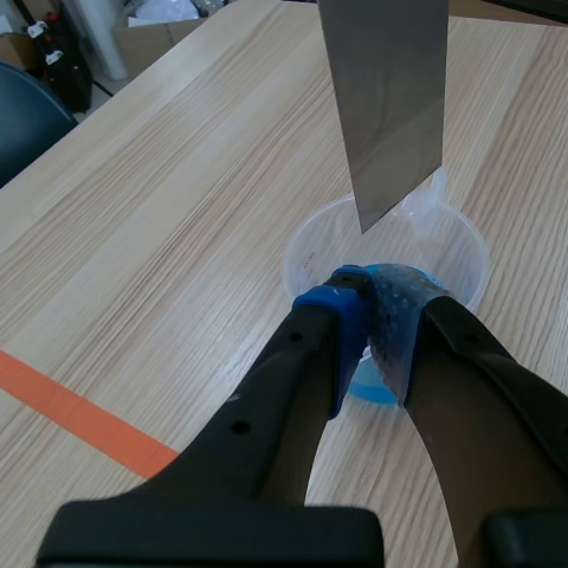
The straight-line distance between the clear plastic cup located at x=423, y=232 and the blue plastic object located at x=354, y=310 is fifteen centimetres.
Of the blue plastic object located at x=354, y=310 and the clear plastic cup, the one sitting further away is the clear plastic cup.
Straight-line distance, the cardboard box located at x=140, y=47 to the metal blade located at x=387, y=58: two hundred nineteen centimetres.
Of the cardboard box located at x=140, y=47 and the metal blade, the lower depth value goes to the metal blade.
